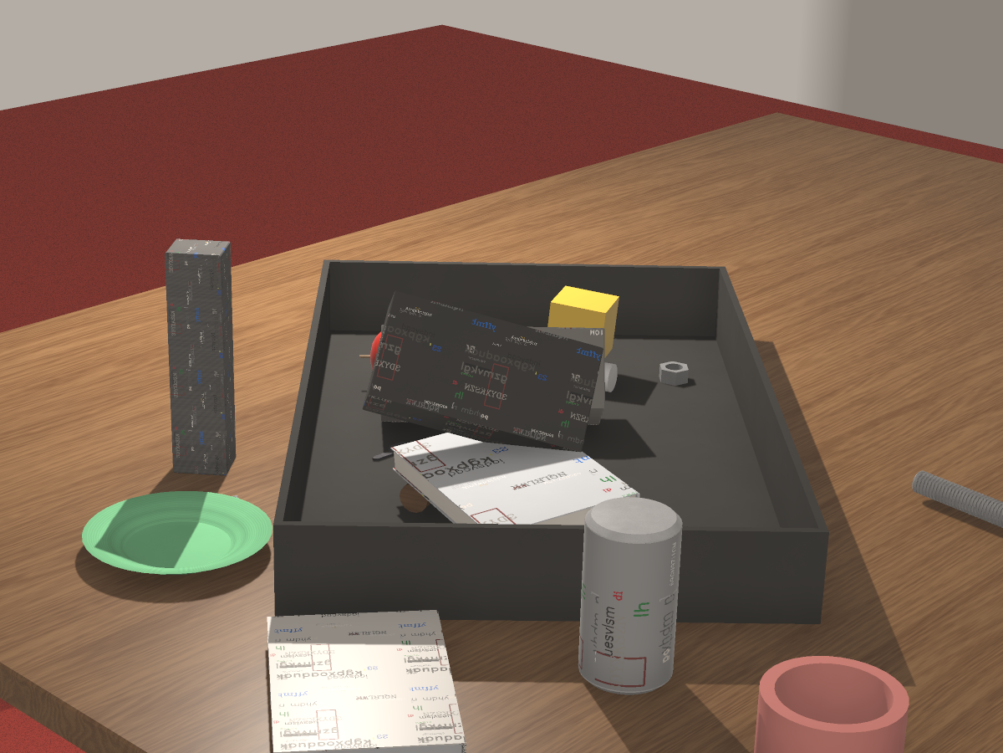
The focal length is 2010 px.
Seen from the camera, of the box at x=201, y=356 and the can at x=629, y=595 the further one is the box.
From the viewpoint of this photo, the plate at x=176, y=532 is 158 cm away.
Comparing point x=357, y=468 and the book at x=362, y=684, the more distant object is point x=357, y=468.
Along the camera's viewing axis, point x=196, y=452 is 169 cm out.
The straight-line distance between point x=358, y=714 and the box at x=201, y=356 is 44 cm.
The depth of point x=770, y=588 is 147 cm.
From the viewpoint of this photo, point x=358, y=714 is 131 cm away.
